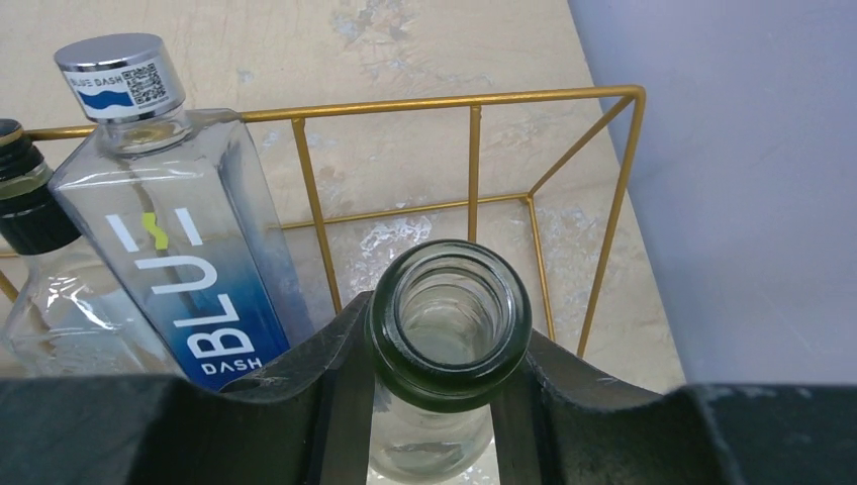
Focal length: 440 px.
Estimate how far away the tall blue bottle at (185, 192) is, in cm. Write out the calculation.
Physical span ≈ 7.6 cm
Edges: (101, 254), (253, 143)
Span in the image = √((253 - 101)² + (254 - 143)²) = 188 px
Distance = focal length × physical span / span in the image = 440 × 7.6 / 188 = 17.8 cm
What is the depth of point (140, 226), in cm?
16.7
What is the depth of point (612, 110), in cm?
23.7
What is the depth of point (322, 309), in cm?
38.9
